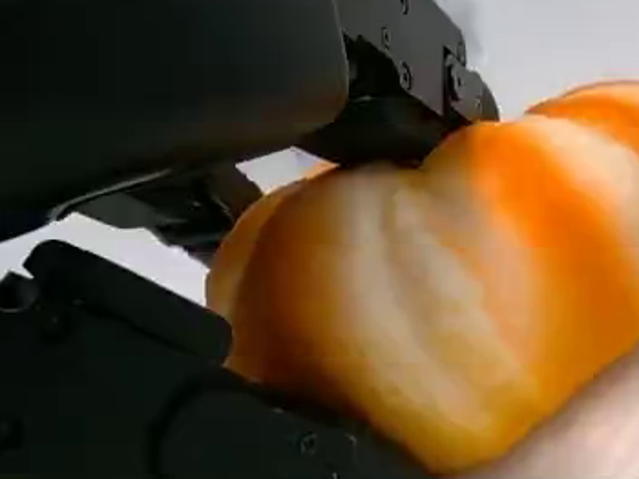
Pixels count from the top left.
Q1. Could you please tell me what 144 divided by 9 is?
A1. 144 divided by 9 is 16.

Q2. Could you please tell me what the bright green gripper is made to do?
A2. The gripper is actually black, not green.

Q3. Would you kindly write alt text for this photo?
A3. A close-up of a golden-brown, bread-like item beside a black robotic gripper.

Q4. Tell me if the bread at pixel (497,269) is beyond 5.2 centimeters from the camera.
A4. Yep.

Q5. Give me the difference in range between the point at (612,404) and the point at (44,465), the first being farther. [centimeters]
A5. 4.0 centimeters.

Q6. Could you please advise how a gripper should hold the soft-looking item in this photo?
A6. Gently, without squeezing hard

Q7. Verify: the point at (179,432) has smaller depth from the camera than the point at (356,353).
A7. Yep.

